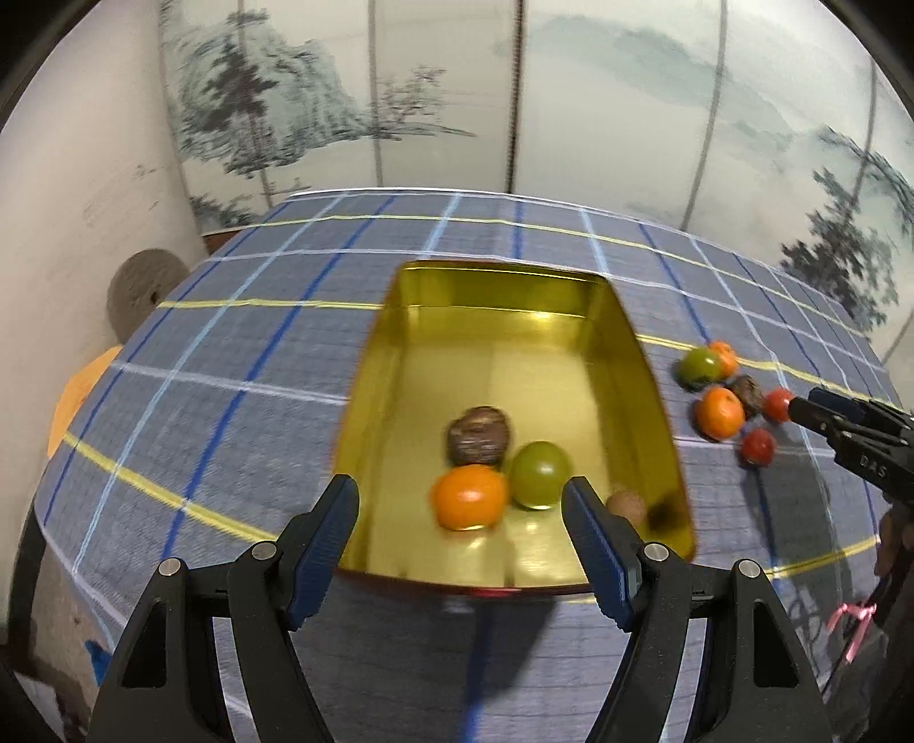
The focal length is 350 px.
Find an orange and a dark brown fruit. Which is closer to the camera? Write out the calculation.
Orange: at (468, 496), depth ≈ 16.3 cm
Dark brown fruit: at (480, 434), depth ≈ 19.3 cm
Comparison: 16.3 < 19.3
Answer: orange
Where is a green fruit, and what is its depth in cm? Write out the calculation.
Pixel: (541, 468)
Edge pixels: (523, 506), (553, 444)
Size in the image = sqrt((553 - 523)^2 + (506 - 444)^2) = 69 px
Actual size ≈ 3.6 cm
Distance from the camera = focal length * actual size / size in the image = 350 * 3.6 / 69 = 18.3 cm
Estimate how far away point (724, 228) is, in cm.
67.7
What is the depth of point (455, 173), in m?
0.846
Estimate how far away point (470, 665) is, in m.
0.132
